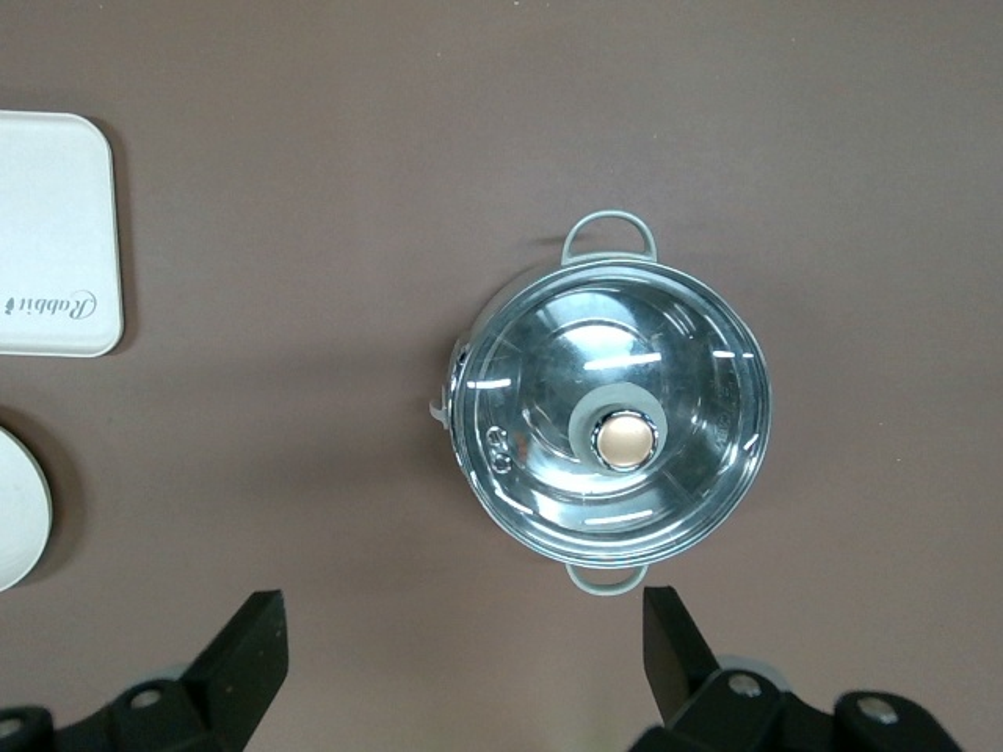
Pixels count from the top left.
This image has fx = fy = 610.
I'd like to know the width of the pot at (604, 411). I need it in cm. 25.0
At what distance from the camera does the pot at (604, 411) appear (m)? 0.419
